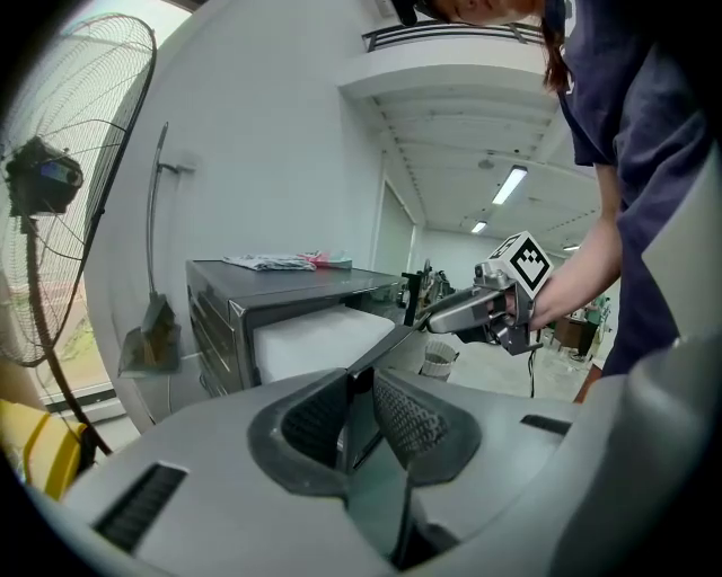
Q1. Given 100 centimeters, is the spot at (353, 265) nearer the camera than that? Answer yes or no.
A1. no

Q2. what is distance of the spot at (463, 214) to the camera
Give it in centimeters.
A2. 436.1 centimeters

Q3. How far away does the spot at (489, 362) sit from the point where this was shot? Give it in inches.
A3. 84.6 inches

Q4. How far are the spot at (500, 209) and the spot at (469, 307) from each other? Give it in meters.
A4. 5.010 meters

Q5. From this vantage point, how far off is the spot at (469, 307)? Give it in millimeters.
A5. 197 millimeters

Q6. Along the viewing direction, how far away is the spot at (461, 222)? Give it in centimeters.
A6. 493.5 centimeters

